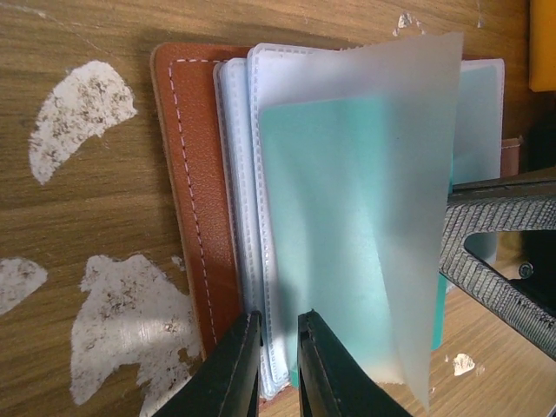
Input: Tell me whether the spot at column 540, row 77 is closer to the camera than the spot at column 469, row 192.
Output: no
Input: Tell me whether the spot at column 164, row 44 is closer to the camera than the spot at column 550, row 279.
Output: yes
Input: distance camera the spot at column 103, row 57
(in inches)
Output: 2.8 inches
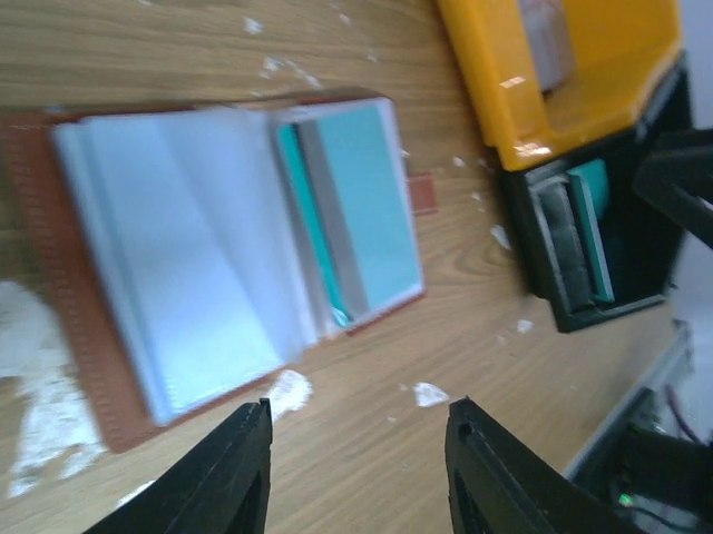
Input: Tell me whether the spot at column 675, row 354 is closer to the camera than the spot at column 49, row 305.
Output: no
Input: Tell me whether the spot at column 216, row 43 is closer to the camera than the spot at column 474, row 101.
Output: yes
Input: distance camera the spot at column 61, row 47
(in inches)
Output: 5.1 inches
